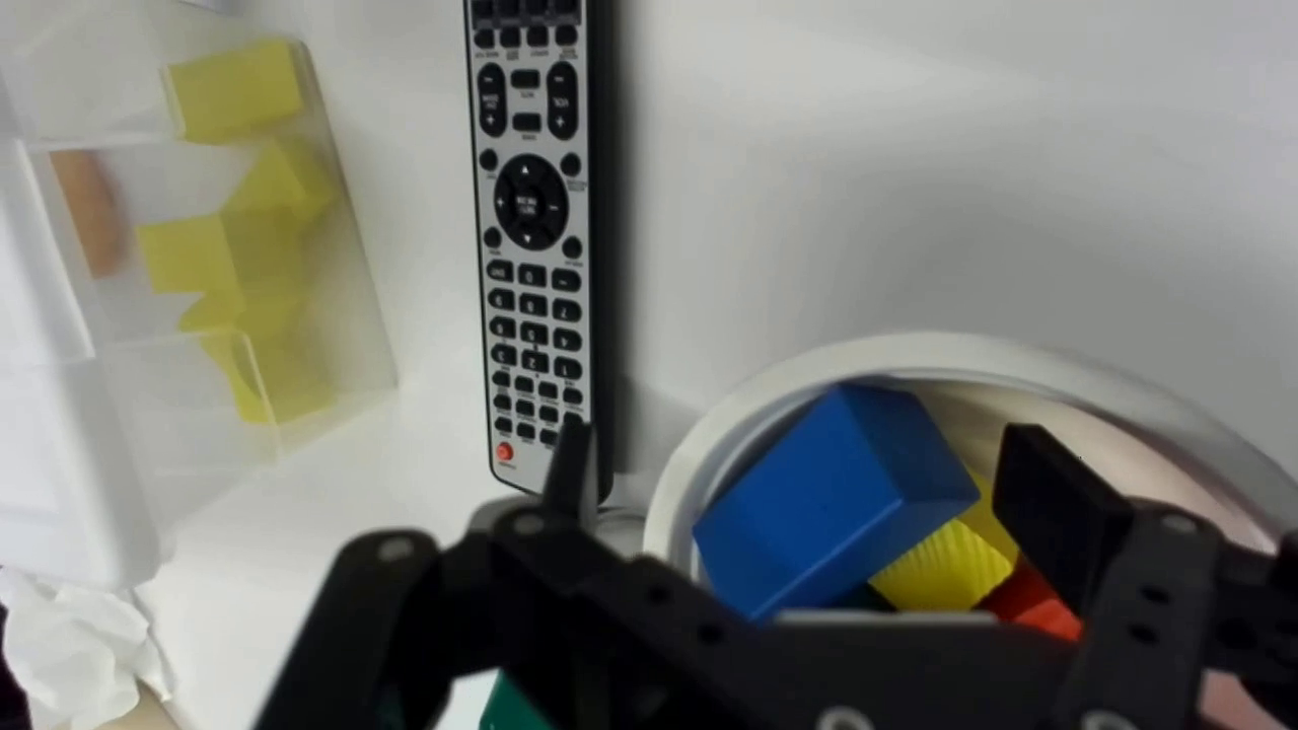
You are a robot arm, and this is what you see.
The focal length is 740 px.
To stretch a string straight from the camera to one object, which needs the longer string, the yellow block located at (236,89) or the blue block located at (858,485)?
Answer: The yellow block.
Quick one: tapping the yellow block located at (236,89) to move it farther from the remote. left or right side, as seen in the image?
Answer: Right.
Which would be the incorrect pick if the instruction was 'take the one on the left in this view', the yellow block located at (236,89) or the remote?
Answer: The remote.
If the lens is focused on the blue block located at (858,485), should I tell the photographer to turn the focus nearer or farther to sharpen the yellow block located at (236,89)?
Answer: Farther.
